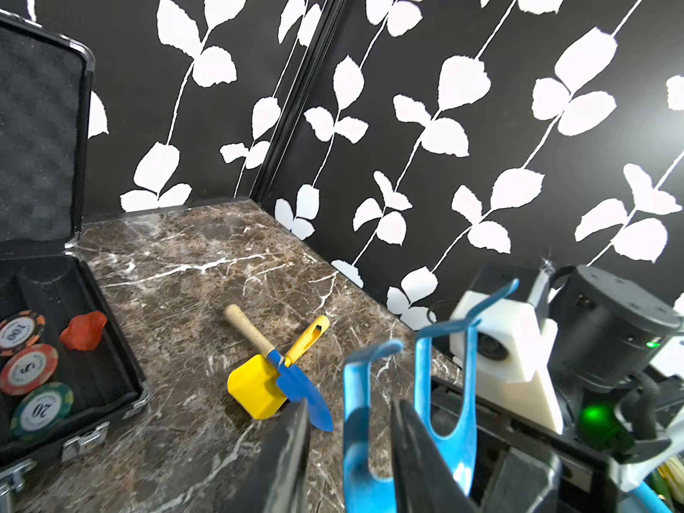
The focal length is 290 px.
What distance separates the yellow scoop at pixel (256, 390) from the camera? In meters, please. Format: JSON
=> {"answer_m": 0.36}
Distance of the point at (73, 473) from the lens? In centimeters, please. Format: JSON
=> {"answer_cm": 24}
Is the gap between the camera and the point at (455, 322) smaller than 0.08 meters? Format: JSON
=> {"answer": false}
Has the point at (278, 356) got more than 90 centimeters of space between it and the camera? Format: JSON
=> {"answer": false}
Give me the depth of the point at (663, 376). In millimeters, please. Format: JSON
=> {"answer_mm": 220}
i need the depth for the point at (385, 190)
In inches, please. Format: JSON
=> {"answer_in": 28}
